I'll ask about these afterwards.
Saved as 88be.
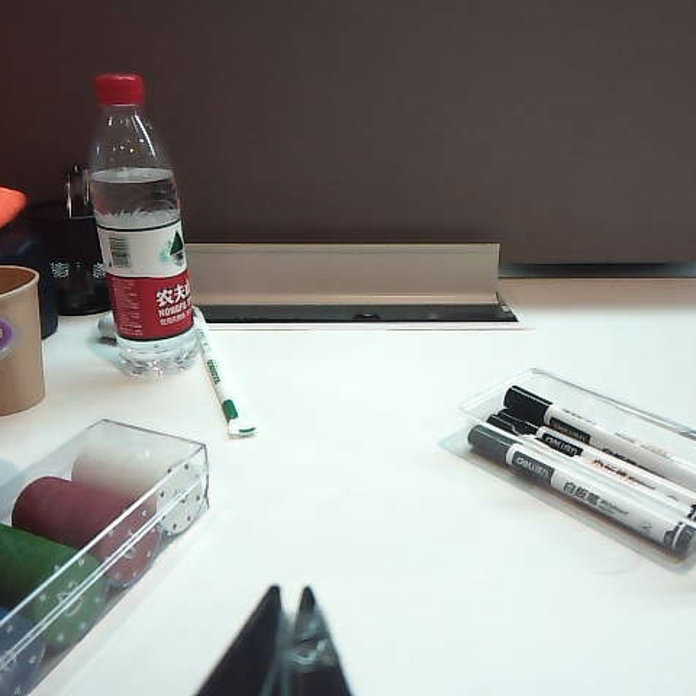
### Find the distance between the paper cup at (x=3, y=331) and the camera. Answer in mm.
Approximately 338 mm

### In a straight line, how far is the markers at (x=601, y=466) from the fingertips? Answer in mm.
Approximately 343 mm

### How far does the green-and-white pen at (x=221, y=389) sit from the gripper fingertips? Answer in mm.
Approximately 422 mm

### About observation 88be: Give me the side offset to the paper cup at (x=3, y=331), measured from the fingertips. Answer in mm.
Left: 171 mm

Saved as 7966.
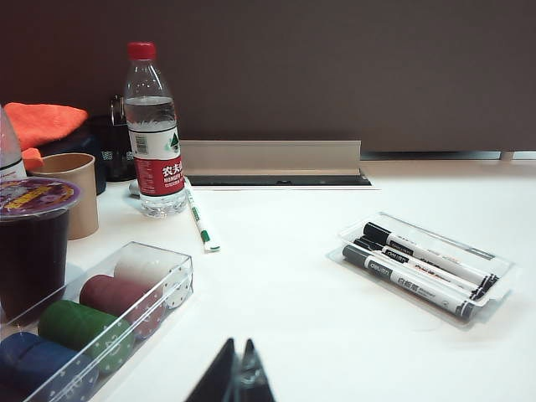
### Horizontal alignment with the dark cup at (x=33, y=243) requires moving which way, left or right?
Left

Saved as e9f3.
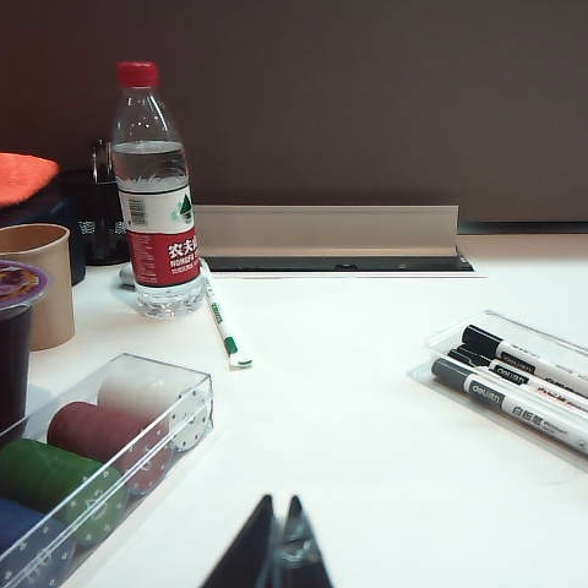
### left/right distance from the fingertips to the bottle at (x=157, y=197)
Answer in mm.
Left: 146 mm

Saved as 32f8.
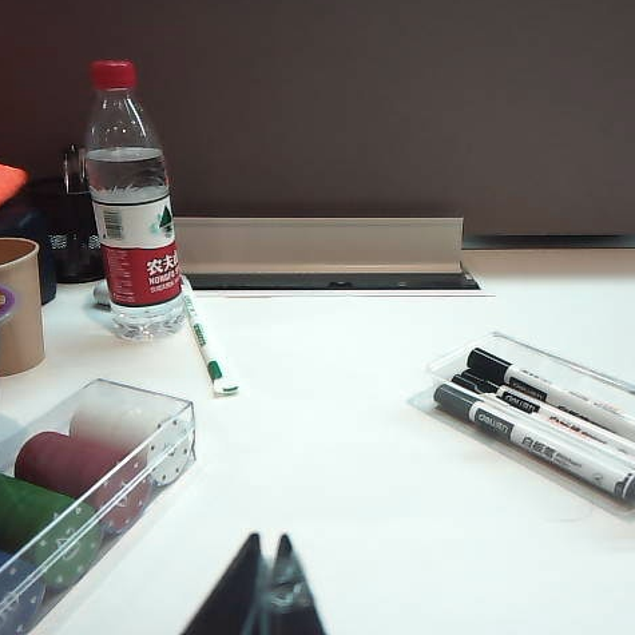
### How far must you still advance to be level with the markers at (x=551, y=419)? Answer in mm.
Approximately 252 mm

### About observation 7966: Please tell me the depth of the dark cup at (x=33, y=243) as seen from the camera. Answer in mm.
Approximately 314 mm

